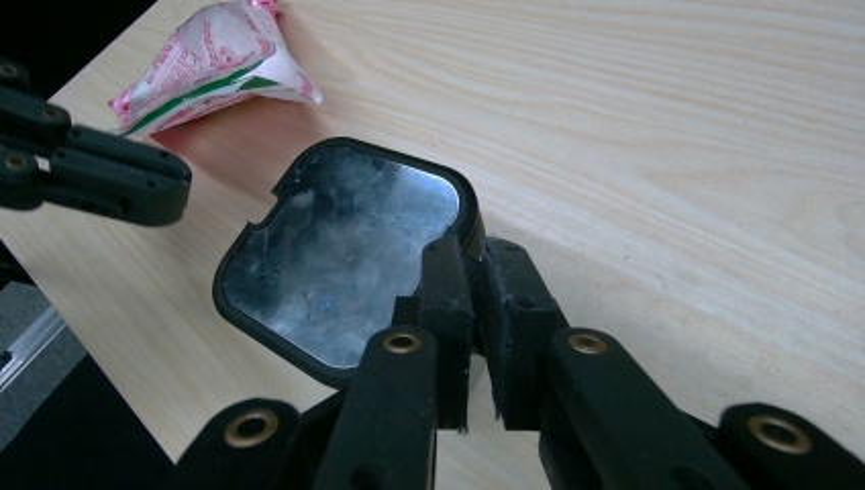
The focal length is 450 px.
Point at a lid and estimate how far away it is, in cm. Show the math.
Position in the image: (343, 250)
Edges: (280, 353), (420, 160)
Size in pixels = sqrt((420 - 280)^2 + (353 - 160)^2) = 238 px
Actual size: about 7.2 cm
Distance = focal length * actual size / size in pixels = 450 * 7.2 / 238 = 13.6 cm
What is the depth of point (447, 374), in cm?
7.7
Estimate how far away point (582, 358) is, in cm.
6.6
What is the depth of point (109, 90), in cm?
39.3
